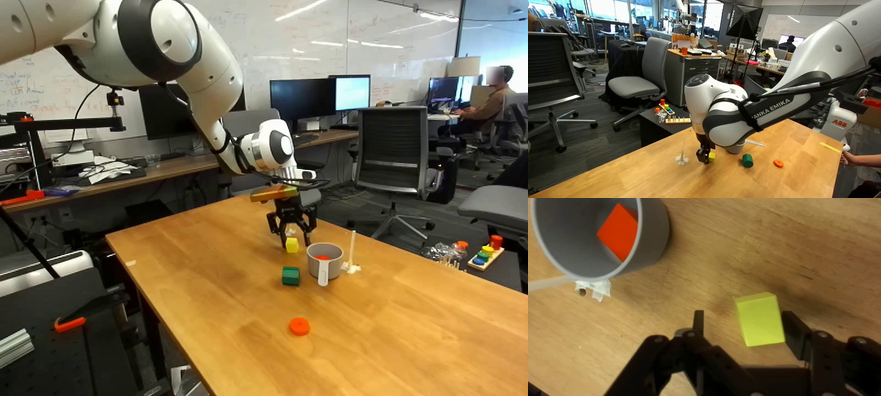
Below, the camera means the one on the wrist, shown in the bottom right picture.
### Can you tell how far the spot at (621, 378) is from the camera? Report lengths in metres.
0.086 m

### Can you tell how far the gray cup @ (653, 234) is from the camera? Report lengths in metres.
0.143 m

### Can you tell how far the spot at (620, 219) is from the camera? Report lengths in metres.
0.154 m

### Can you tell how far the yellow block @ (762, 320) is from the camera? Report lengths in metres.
0.143 m

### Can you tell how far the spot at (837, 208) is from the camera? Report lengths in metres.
0.146 m

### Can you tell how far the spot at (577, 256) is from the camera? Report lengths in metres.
0.160 m

